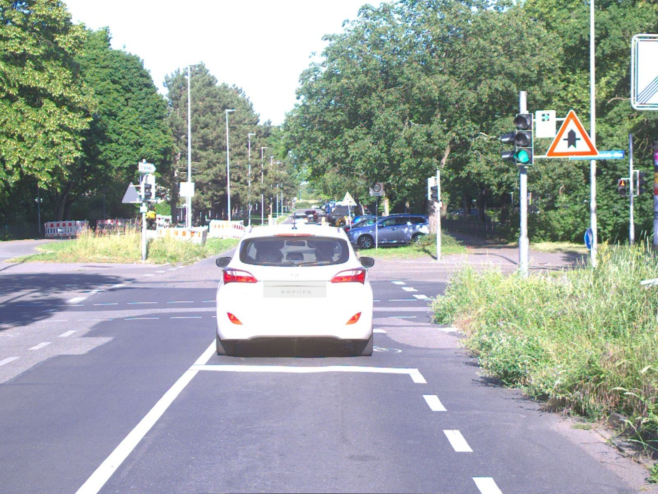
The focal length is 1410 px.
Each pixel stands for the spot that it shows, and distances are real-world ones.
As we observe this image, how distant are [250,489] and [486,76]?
163ft

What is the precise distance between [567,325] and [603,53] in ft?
173

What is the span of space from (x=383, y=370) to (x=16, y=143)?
66.7 metres

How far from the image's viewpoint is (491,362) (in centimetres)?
1329

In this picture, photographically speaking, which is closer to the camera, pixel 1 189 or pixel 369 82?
pixel 369 82

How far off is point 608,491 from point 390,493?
1.31m

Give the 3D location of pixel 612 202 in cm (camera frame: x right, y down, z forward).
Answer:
(1221, -190, 6079)

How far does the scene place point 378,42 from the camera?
58.1 m

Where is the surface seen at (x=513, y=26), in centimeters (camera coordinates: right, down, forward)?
(738, -872, 5642)

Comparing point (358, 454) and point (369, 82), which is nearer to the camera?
point (358, 454)

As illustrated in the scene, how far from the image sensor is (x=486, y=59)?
55410mm

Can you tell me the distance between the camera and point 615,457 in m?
9.33

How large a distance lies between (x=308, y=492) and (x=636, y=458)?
2.53 m

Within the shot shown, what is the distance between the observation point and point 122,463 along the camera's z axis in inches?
350

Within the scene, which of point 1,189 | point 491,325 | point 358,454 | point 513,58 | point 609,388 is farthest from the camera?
point 1,189

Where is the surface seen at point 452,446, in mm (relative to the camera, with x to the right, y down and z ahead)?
(873, 1401, 9991)

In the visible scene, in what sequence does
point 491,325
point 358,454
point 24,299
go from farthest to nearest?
1. point 24,299
2. point 491,325
3. point 358,454

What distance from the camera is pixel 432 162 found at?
57.0 meters

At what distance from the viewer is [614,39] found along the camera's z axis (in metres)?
61.1

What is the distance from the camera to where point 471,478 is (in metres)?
8.79

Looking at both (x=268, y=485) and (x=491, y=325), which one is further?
(x=491, y=325)

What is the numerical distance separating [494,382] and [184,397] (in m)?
3.21

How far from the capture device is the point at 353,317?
14.9m
